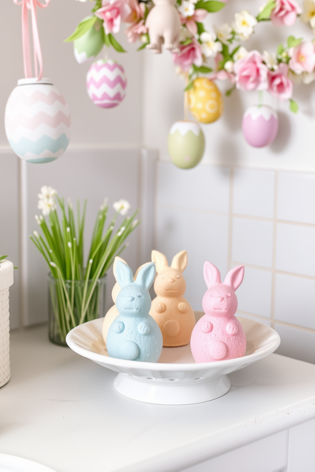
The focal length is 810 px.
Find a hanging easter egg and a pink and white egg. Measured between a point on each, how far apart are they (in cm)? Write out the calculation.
Hanging easter egg: pixel (37, 121), depth ≈ 85.8 cm
Pink and white egg: pixel (106, 83), depth ≈ 98.3 cm
Offset across the image ≈ 9.1 cm
Depth offset = 98.3 − 85.8 = 12.5 cm
Distance = √(offset across the image² + depth offset²) = √(9.1² + 12.5²) = 15.5 cm
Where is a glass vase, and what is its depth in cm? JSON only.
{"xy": [73, 304], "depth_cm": 103.4}
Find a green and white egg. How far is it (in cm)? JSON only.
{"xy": [186, 144], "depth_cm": 103.0}
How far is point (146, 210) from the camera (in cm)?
123.0
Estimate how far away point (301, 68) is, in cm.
95.8
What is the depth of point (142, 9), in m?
1.00
